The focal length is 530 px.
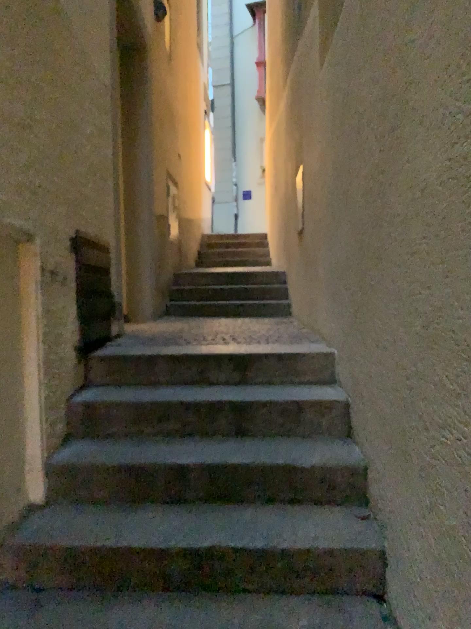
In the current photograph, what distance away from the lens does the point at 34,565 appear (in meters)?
1.84

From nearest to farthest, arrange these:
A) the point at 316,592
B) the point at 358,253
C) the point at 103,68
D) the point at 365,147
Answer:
the point at 316,592 → the point at 365,147 → the point at 358,253 → the point at 103,68

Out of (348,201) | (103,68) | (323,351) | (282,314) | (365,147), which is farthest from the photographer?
(282,314)

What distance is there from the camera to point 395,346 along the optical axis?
1648mm

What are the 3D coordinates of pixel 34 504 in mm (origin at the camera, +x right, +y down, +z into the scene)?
(-805, 787, 2115)

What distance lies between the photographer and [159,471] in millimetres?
2141

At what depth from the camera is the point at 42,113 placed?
2172mm

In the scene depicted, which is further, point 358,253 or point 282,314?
point 282,314

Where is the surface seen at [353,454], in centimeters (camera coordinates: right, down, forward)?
(49, 61, 219)

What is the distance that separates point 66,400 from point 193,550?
1021 millimetres

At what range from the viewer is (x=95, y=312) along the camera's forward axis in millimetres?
2965

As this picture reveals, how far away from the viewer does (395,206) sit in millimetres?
1638

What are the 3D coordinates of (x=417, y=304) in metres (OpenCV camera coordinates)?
(0.49, -0.01, 1.42)

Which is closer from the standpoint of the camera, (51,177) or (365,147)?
(365,147)

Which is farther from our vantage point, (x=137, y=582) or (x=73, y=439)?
(x=73, y=439)

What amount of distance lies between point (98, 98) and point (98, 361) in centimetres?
150

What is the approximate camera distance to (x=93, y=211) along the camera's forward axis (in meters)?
3.01

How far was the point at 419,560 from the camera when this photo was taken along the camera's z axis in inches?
54.7

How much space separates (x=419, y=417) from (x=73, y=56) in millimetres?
2345

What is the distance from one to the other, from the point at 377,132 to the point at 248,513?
4.87ft

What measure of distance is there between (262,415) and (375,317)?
33.5 inches

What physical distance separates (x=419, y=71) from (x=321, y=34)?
193 centimetres

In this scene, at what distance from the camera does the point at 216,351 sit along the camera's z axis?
9.45 feet
